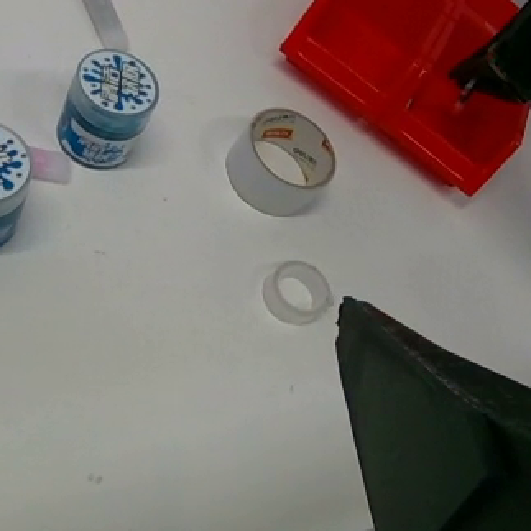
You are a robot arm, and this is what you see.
What's the minimum gripper opening that fits around the tape roll at x=277, y=127? Report lengths in m. A rough figure will do. -> ~0.08 m
